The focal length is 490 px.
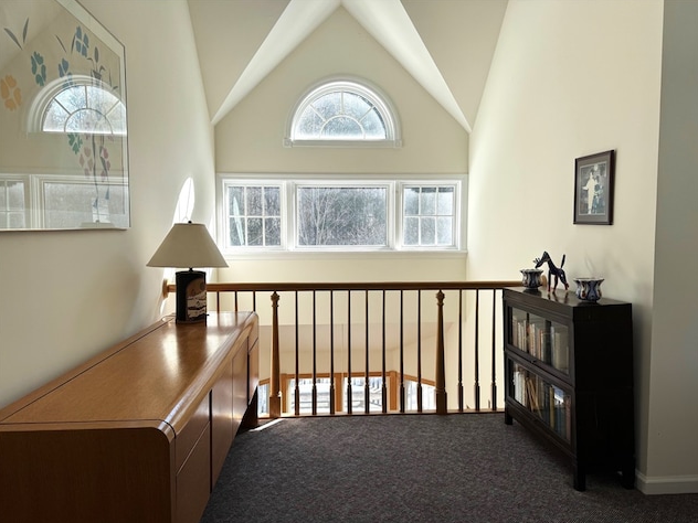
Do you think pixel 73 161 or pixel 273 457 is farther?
pixel 273 457

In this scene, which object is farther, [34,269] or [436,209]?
[436,209]

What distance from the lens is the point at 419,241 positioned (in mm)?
5254

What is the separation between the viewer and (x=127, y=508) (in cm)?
123

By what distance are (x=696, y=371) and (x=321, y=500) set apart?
176 centimetres

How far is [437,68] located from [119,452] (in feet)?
13.2

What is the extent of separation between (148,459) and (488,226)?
12.7 feet

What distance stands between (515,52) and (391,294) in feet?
8.36

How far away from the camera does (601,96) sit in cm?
259

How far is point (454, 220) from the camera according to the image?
5278mm

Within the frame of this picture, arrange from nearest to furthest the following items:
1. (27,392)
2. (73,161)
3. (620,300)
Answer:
(27,392), (73,161), (620,300)

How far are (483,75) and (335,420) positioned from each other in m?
3.25

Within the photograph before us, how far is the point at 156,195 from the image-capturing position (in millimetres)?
2995

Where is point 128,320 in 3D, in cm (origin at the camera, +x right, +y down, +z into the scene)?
(-112, 30, 249)

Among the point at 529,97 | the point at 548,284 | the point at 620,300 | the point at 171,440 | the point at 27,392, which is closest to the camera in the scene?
the point at 171,440

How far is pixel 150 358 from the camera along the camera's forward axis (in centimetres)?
192

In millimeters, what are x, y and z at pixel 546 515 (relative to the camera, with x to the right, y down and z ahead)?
(812, 1048, 2021)

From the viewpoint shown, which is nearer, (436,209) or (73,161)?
(73,161)

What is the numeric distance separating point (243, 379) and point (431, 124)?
3.55m

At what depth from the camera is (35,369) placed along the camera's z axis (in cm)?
165

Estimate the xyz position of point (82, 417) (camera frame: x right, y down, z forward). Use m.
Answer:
(-0.70, 0.41, 1.30)

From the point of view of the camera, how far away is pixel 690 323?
217cm

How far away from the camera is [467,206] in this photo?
16.9 feet
